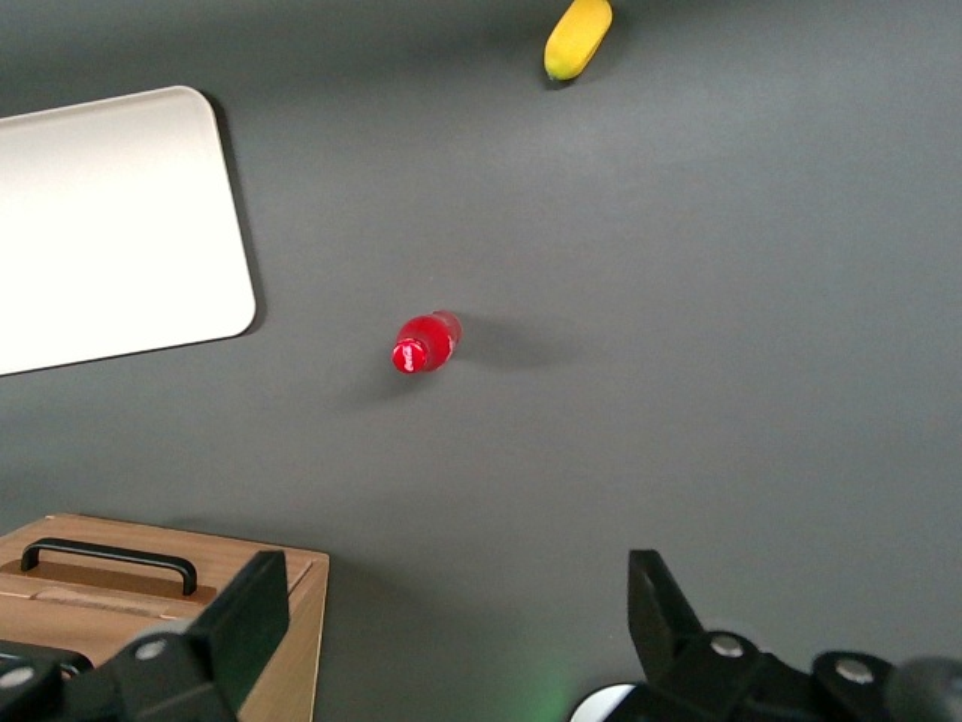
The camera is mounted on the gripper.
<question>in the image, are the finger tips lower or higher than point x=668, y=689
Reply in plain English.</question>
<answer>In the image, the finger tips appear higher than point x=668, y=689.</answer>
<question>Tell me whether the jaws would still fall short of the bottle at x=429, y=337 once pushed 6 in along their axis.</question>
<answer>Yes.</answer>
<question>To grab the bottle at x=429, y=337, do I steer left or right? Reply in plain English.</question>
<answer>Confirmed: left.</answer>
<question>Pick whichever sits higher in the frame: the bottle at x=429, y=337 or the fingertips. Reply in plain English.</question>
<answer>In the frame, the bottle at x=429, y=337 appears higher than the fingertips.</answer>
